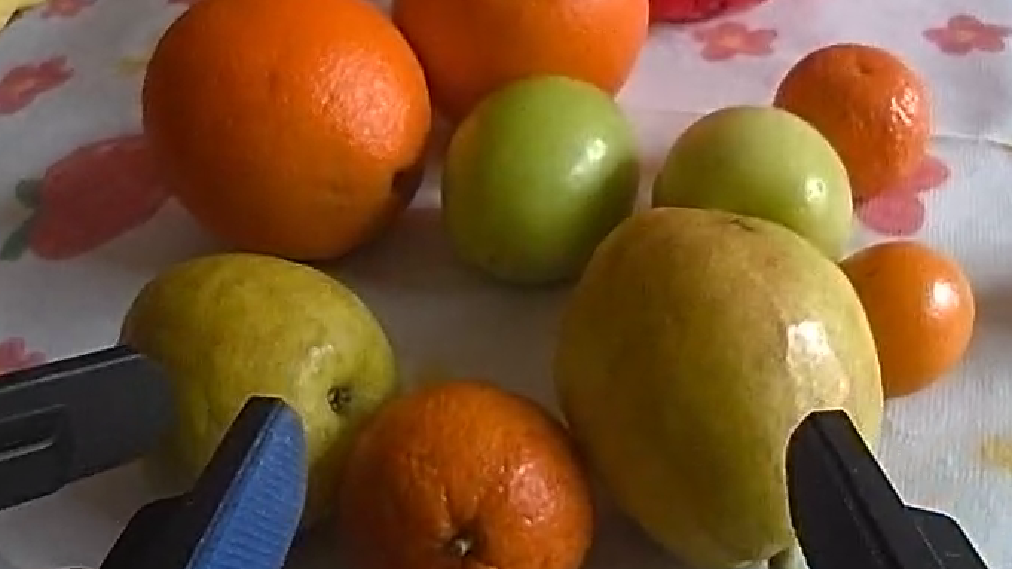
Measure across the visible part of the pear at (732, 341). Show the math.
Real span ~ 6.0 cm
Opposite edges: (657, 540), (777, 225)
Apparent span = sqrt((777 - 657)**2 + (540 - 225)**2) = 337 px
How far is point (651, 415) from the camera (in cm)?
14.7
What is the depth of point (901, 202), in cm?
25.1
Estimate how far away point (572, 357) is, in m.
0.163
